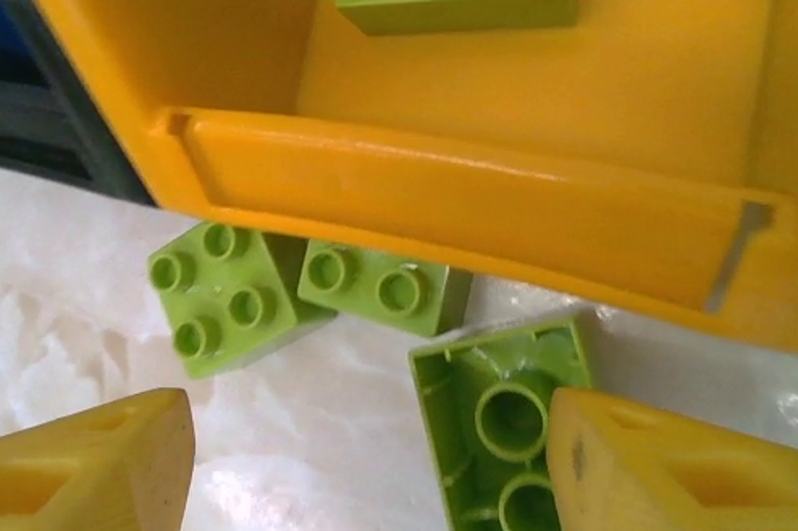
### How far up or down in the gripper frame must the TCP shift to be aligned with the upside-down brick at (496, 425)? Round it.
2 centimetres down

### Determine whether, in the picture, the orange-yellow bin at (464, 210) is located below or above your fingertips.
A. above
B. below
A

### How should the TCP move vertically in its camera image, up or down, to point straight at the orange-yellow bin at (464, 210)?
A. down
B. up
B

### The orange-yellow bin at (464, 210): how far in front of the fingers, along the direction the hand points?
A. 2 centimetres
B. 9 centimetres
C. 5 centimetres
A

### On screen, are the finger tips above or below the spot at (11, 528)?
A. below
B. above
B

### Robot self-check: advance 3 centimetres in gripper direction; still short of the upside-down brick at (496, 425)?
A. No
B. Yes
A

